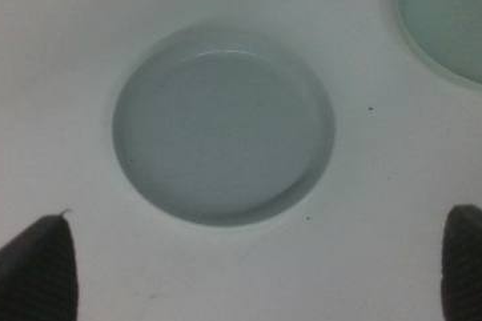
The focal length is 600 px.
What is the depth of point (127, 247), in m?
0.466
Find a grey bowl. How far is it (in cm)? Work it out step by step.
Pixel: (223, 121)
Opposite edges: (141, 65), (306, 193)
Apparent size = sqrt((306 - 141)**2 + (193 - 65)**2) = 209 px
True size ~ 18.7 cm
Distance = focal length * true size / apparent size = 600 * 18.7 / 209 = 53.7 cm
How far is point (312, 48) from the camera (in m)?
0.580
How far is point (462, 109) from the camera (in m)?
0.546
